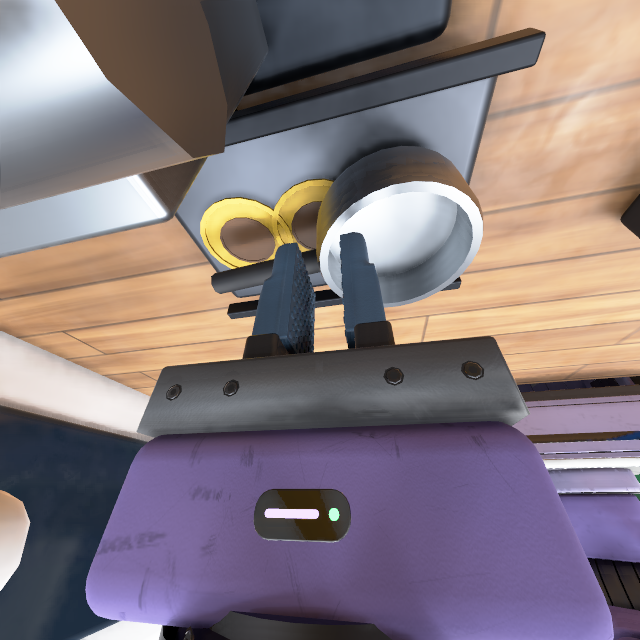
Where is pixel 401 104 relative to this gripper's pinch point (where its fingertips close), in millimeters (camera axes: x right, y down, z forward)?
(45, -102, 22)

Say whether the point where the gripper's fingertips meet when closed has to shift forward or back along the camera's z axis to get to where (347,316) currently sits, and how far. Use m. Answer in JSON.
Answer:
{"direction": "back", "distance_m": 0.044}

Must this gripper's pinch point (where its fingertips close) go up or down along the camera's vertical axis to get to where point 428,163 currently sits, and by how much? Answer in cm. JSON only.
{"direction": "up", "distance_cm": 6.0}

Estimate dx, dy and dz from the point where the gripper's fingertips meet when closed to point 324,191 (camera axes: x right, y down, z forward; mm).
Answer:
(0, -71, 62)

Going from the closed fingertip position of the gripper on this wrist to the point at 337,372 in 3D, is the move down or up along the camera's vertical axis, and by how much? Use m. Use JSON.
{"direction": "down", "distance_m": 0.040}

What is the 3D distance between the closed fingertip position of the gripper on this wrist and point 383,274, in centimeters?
11.4

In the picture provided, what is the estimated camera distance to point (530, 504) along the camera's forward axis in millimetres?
43

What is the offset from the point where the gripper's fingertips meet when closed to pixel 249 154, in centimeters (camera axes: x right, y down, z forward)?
(-5.1, -8.6, 4.3)

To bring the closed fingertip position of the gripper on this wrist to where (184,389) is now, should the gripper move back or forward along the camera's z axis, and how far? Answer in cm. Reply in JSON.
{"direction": "back", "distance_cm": 5.7}

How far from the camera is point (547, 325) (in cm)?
39.5

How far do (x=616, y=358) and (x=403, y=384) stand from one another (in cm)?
69.8

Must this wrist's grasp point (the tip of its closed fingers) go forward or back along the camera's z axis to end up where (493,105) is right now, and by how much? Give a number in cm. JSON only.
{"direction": "forward", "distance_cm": 4.6}

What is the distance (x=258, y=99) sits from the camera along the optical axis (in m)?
0.17

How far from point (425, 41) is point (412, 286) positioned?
14.5 centimetres

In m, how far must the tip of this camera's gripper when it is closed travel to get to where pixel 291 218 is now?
0.10

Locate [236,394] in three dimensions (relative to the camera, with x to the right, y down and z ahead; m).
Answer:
(-0.022, 0.020, 0.068)

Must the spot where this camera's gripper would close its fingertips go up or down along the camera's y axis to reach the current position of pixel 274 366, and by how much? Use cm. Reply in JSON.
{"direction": "down", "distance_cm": 3.9}

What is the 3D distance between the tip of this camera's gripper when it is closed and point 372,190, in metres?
0.05

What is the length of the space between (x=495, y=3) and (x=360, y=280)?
0.18 m

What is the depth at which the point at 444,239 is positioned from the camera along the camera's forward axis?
0.648 feet
